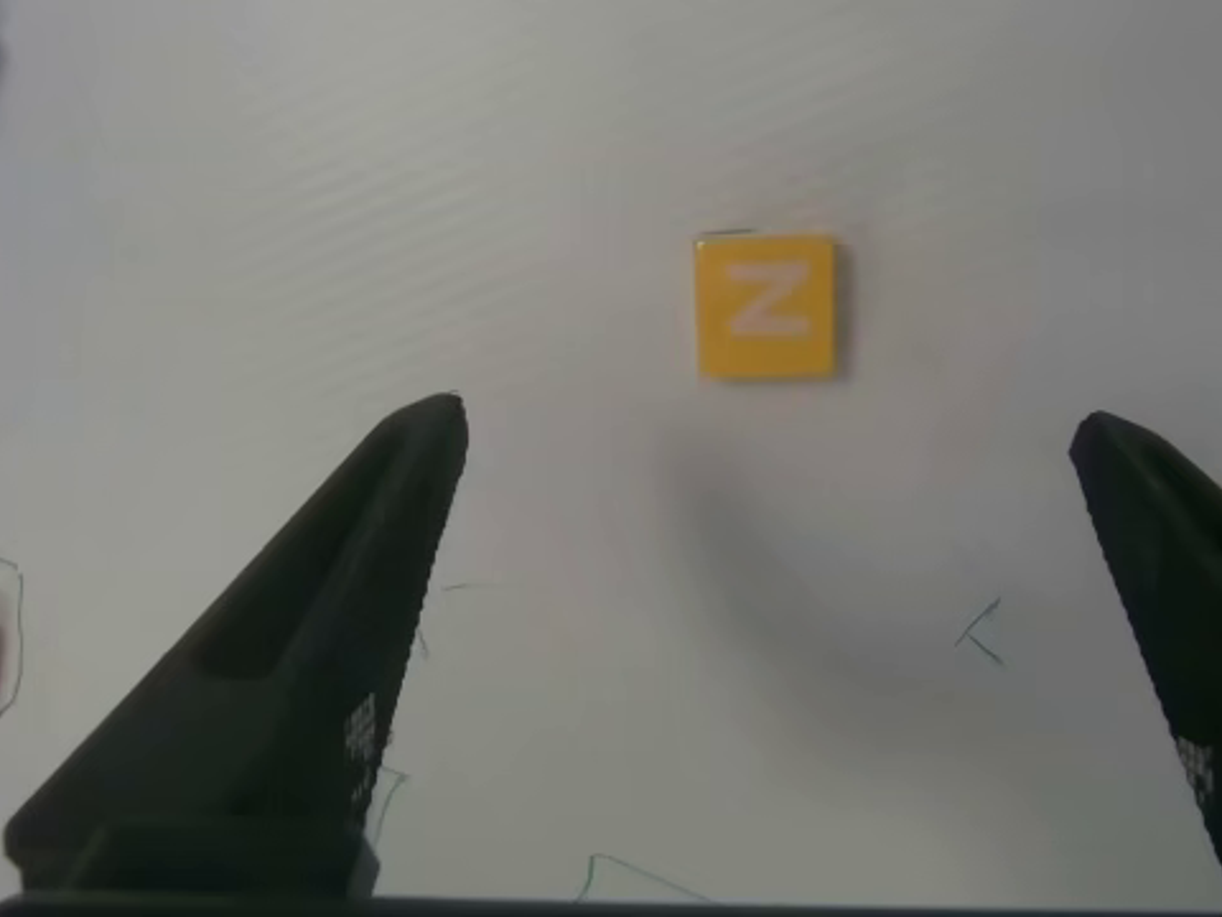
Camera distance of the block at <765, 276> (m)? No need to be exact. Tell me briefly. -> Measured from the camera, the block at <765, 276> is 0.18 m away.
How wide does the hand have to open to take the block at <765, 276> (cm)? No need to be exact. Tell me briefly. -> For the block at <765, 276>, the width is 3 cm.
